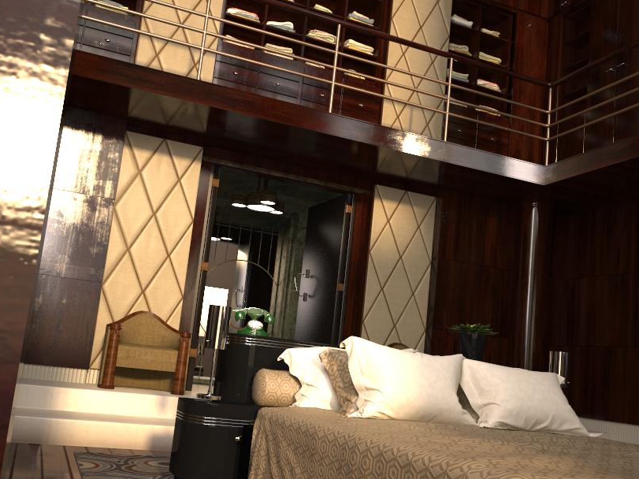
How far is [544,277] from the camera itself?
5913 mm

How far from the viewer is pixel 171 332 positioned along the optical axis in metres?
4.97

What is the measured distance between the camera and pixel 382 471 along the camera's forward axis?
5.66 feet

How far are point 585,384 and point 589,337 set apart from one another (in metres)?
0.41

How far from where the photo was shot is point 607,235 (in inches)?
238

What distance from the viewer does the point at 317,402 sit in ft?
9.12

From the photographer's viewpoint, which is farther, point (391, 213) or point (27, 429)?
point (391, 213)

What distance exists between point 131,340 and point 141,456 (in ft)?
4.77

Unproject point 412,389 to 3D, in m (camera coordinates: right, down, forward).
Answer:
(0.34, 0.55, 2.53)

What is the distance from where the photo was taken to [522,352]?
579 cm

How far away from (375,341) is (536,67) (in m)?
3.21

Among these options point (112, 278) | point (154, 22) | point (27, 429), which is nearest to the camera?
point (27, 429)

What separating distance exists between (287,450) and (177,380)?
95.8 inches

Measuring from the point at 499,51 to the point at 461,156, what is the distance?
6.88 feet

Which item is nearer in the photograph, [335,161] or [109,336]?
[109,336]

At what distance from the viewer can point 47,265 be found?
4809mm

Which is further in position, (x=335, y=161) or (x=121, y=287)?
(x=335, y=161)

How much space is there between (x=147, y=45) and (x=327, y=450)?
4.15 m

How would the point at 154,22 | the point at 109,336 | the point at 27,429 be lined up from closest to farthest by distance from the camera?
the point at 27,429 → the point at 109,336 → the point at 154,22

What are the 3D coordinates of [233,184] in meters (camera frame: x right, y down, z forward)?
(-0.87, -0.56, 7.12)

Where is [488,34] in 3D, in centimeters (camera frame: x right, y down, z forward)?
(162, -197, 680)

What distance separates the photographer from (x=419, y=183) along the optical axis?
19.7 ft

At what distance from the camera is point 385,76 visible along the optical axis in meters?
6.16
